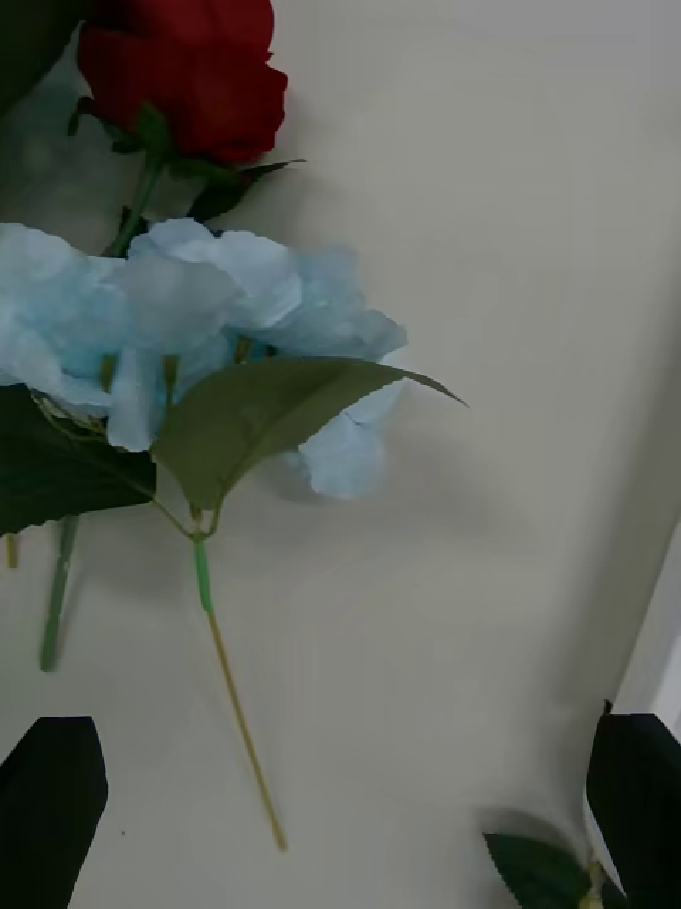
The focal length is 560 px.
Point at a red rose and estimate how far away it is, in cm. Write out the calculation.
Pixel: (213, 80)
Opposite edges: (88, 81), (287, 81)
Size in pixels = 287 - 88 = 199 px
Actual size ≈ 7.5 cm
Depth = focal length · actual size / size in pixels = 560 · 7.5 / 199 = 21.1 cm
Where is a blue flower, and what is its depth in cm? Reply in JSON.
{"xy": [57, 320], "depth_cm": 15.6}
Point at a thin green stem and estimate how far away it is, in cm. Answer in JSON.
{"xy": [261, 777], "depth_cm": 27.6}
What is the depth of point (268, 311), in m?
0.16
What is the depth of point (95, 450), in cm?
21.9
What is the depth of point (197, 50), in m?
0.20
